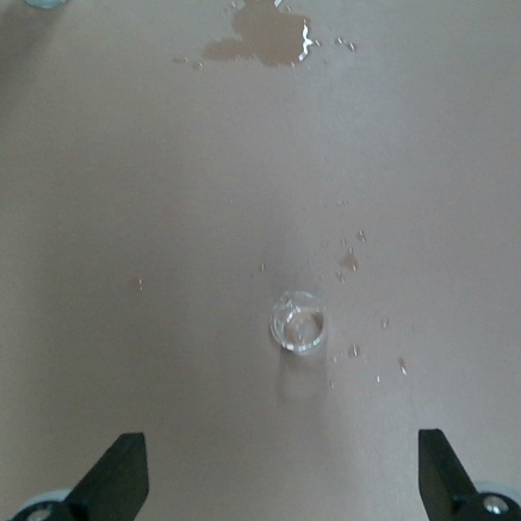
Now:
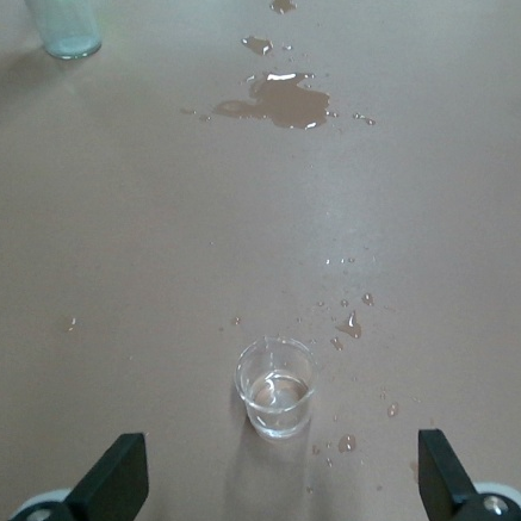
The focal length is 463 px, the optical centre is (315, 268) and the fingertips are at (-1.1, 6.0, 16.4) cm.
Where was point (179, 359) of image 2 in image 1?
[225, 306]
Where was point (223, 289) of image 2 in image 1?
[247, 241]
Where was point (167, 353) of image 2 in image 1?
[215, 302]
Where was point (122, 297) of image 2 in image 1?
[169, 258]
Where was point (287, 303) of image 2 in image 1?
[299, 247]
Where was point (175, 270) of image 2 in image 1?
[205, 228]
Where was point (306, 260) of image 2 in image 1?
[309, 206]
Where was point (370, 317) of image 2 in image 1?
[364, 252]
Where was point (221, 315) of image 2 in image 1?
[249, 264]
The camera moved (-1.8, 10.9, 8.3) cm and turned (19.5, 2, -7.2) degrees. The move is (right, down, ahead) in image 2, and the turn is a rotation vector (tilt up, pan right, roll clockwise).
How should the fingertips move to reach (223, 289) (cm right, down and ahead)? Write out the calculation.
In image 1: (247, 241)
Lens distortion: small
With the camera's turn undone = (247, 241) rotated by (-19.5, -2, 7.2) degrees = (221, 392)
Parallax in y = 392 - 289 = 103 px
Pixels from centre = 392 - 268 = 124 px
Depth = (focal length · move down - pixels from centre · move ahead) / parallax = (463 · 10.9 - 124 · 8.3) / 103 = (5046.7 - 1029.2) / 103 = 4017.5 / 103 = 39.0 cm
Right of the camera = (x - centre x) · depth / focal length = (223 - 315) · 39.0 / 463 = -7.7 cm
Down from the camera = (y - centre y) · depth / focal length = (289 - 268) · 39.0 / 463 = 1.8 cm
From the fingertips = (right, down, depth) - fingertips = (-7.7, 1.8, 39.0) - (-1.1, 6.0, 16.4) = (-6.6, -4.2, 22.6) cm
Would closing now pinch that exact spot? no
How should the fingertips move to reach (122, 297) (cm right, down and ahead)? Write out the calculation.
In image 1: (169, 258)
Lens distortion: small
With the camera's turn undone = (169, 258) rotated by (-19.5, -2, 7.2) degrees = (136, 400)
Parallax in y = 400 - 297 = 103 px
Pixels from centre = 400 - 268 = 132 px
Depth = (focal length · move down - pixels from centre · move ahead) / parallax = (463 · 10.9 - 132 · 8.3) / 103 = (5046.7 - 1095.6) / 103 = 3951.1 / 103 = 38.4 cm
Right of the camera = (x - centre x) · depth / focal length = (122 - 315) · 38.4 / 463 = -16.0 cm
Down from the camera = (y - centre y) · depth / focal length = (297 - 268) · 38.4 / 463 = 2.4 cm
From the fingertips = (right, down, depth) - fingertips = (-16.0, 2.4, 38.4) - (-1.1, 6.0, 16.4) = (-14.9, -3.6, 22.0) cm
Would closing now pinch that exact spot? no
